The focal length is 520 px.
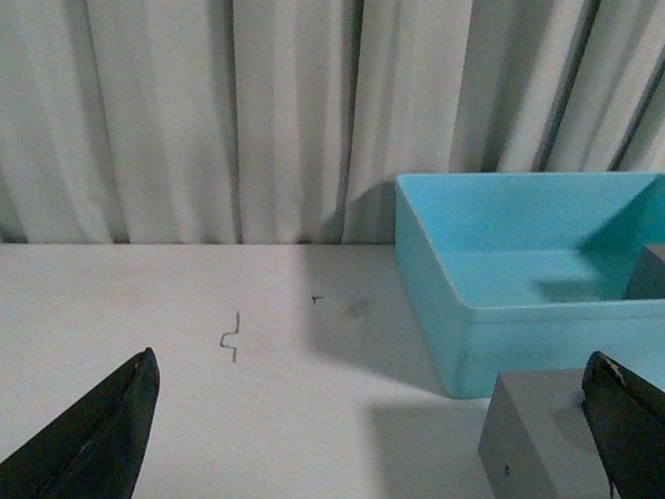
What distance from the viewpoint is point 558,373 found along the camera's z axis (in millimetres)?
347

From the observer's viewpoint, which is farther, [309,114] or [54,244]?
[54,244]

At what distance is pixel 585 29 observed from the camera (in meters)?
0.519

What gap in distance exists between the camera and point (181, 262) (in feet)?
1.928

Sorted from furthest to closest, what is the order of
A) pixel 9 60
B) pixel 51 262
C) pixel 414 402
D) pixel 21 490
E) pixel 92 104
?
pixel 51 262 > pixel 92 104 > pixel 9 60 > pixel 414 402 > pixel 21 490

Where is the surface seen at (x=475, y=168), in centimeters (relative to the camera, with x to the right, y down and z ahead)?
(16.2, -9.2, 59.9)

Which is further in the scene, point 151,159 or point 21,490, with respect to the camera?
point 151,159

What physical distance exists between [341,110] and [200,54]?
0.483ft

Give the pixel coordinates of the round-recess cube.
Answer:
(549, 461)

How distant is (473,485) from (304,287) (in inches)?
10.27

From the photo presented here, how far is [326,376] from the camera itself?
0.452m

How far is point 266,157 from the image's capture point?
21.76 inches

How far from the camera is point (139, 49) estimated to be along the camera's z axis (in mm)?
481

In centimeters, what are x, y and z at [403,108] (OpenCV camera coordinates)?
(7.1, -14.2, 52.7)

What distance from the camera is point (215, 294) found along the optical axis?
1.782ft

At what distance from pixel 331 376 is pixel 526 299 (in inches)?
9.28

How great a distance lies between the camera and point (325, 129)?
542 millimetres

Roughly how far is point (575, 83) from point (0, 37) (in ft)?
1.842
